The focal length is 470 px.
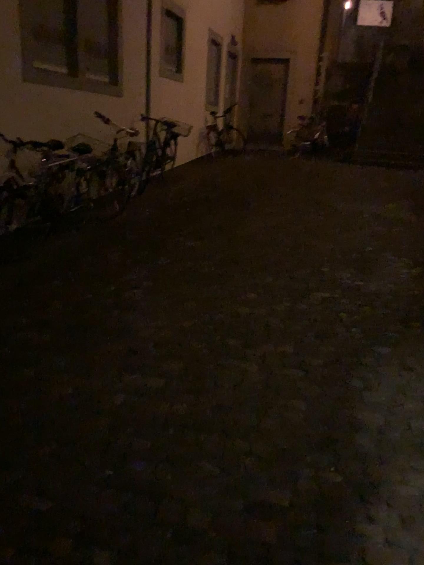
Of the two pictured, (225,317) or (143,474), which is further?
(225,317)

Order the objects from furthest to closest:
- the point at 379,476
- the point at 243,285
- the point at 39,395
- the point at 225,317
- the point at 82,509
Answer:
the point at 243,285, the point at 225,317, the point at 39,395, the point at 379,476, the point at 82,509

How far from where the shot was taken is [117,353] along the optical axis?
271 centimetres

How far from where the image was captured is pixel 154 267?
406 centimetres

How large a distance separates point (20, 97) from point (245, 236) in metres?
2.55

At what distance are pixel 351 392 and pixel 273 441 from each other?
0.56 meters

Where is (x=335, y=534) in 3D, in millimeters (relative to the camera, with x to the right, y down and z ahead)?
(419, 868, 1578)

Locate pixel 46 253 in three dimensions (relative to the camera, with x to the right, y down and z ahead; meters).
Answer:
(-1.53, -0.21, 4.37)

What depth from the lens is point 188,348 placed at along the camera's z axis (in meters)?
2.75

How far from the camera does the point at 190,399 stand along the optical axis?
2.30m

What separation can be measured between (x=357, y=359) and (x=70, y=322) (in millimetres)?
1807

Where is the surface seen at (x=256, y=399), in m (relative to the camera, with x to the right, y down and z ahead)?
(0.22, 0.60, 2.29)

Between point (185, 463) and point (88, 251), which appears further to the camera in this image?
point (88, 251)

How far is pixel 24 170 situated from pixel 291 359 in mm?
3376

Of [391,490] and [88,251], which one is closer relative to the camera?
[391,490]

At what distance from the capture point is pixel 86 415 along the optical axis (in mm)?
2182

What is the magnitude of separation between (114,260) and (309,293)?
1.77 metres

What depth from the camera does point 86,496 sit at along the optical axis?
1739 millimetres

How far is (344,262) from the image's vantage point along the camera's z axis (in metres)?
4.17

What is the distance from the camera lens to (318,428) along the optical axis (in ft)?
6.86

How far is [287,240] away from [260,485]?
3308mm

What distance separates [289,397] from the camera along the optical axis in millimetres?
2307

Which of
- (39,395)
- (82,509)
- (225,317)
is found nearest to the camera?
(82,509)
